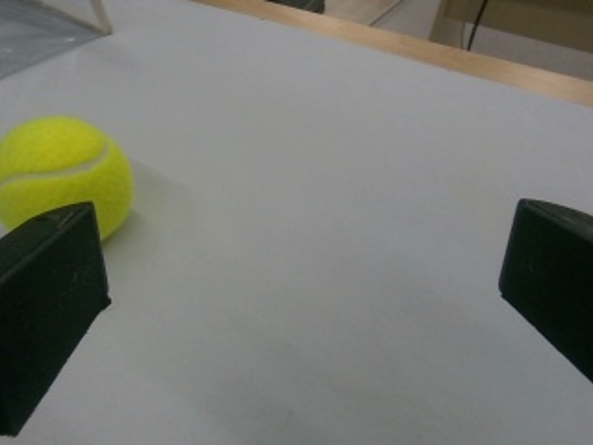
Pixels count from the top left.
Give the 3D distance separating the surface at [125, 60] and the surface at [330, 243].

10.6 inches

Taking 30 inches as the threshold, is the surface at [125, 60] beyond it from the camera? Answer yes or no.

no

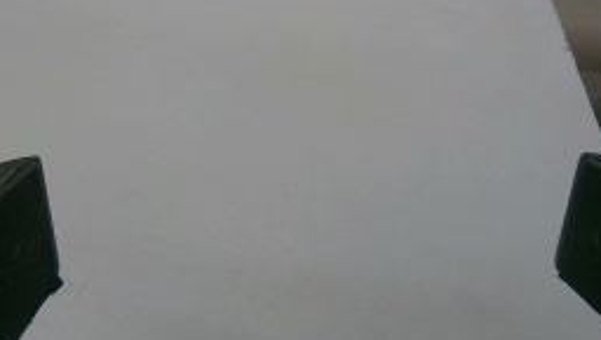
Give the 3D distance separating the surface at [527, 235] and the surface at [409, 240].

1.6 inches

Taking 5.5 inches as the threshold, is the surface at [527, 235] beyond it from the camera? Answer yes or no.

yes

